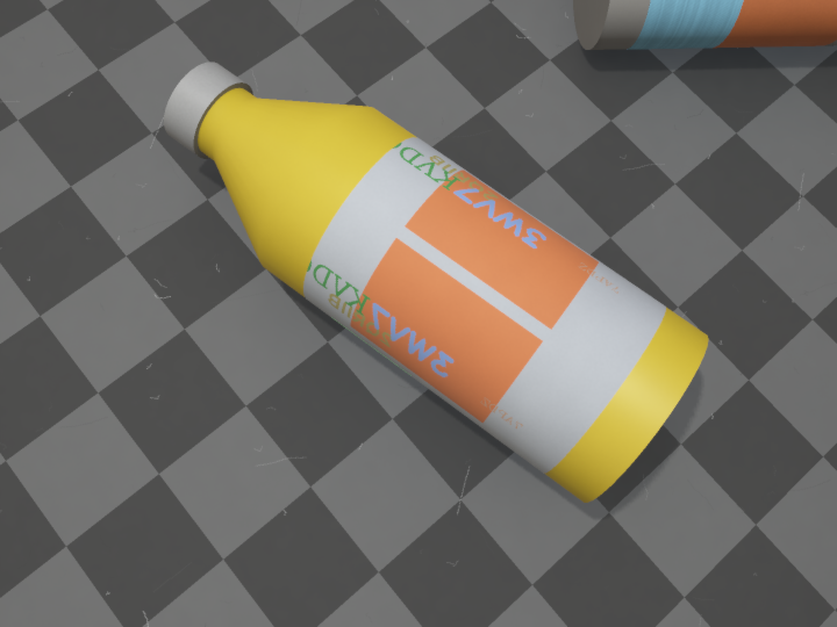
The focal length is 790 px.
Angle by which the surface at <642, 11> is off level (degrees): 66°
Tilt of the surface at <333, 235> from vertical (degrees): 55°
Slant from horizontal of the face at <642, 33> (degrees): 89°
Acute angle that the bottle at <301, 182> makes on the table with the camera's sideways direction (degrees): 36°
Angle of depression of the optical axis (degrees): 72°
